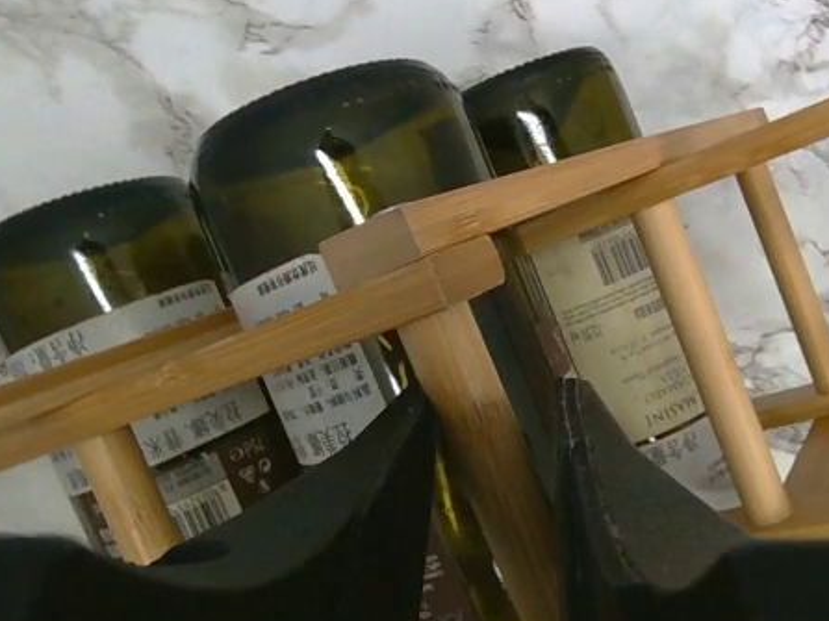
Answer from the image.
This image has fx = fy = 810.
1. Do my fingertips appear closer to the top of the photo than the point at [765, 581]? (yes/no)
Yes.
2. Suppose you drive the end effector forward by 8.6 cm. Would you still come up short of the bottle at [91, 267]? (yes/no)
no
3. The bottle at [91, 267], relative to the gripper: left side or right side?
In the photo, the bottle at [91, 267] is found to the left of the gripper.
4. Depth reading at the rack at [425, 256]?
The camera is separated from the rack at [425, 256] by 13 cm.
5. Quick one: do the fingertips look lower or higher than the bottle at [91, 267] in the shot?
In the shot, the fingertips appear lower than the bottle at [91, 267].
